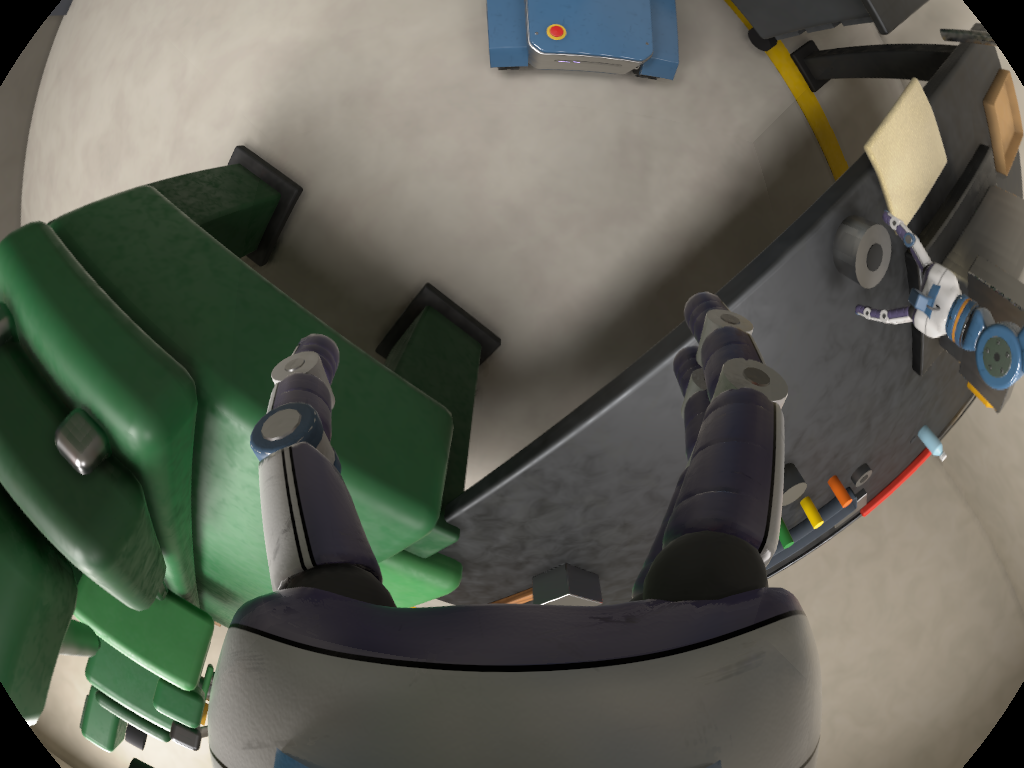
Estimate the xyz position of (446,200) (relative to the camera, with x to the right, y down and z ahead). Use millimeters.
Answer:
(-216, -605, 1057)

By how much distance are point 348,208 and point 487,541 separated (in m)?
1.132

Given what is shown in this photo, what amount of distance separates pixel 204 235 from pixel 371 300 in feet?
2.460

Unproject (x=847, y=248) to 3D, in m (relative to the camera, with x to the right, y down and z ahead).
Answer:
(0.466, -0.188, 0.313)

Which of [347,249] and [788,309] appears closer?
[788,309]

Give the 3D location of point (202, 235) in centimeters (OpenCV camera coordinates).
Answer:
(-66.6, -31.9, 51.5)

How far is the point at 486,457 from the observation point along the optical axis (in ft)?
5.731

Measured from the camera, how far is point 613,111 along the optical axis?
2.868 feet

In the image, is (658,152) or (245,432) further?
(658,152)

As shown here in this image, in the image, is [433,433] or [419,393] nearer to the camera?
[433,433]

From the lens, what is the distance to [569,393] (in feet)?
4.985

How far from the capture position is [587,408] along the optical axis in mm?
538

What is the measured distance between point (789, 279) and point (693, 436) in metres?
0.473

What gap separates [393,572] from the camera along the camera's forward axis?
2.233 feet

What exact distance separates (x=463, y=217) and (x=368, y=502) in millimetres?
939

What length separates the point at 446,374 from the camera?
1.028 meters

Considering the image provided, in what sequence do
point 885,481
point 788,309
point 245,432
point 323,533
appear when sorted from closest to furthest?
point 323,533, point 788,309, point 245,432, point 885,481

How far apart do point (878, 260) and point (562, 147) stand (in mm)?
949

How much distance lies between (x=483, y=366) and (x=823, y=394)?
3.871 feet

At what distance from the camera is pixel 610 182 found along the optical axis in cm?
101.9

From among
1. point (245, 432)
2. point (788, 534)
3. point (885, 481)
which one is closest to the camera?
point (245, 432)

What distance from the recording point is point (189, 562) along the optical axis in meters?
0.684

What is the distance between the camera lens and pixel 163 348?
1.195ft
